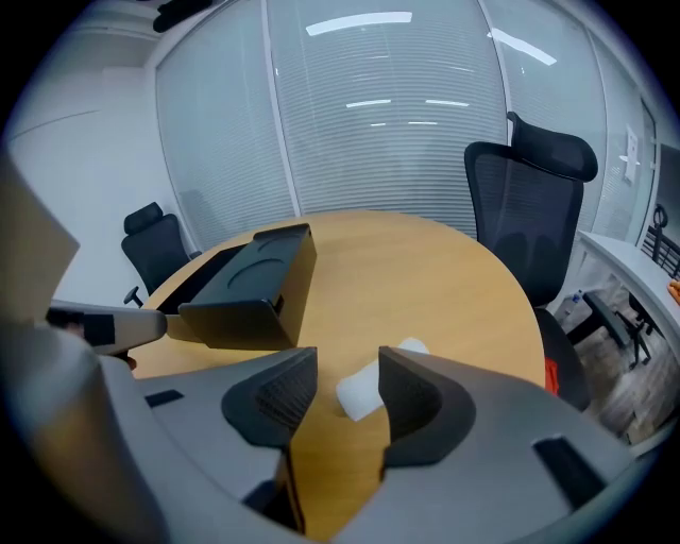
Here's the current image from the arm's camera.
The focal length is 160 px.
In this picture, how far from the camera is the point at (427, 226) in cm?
44.0 cm
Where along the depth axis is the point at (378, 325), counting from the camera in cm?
19.0 cm
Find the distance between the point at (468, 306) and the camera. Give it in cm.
18.4 cm
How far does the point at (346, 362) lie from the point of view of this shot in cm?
15.5 cm
